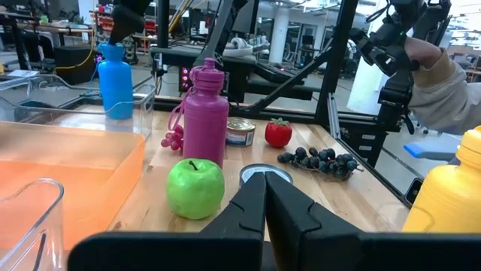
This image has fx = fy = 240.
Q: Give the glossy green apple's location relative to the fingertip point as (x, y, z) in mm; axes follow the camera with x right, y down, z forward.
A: (-69, 43, 189)
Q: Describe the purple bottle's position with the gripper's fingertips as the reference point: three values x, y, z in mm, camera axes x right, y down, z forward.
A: (-67, -68, 273)
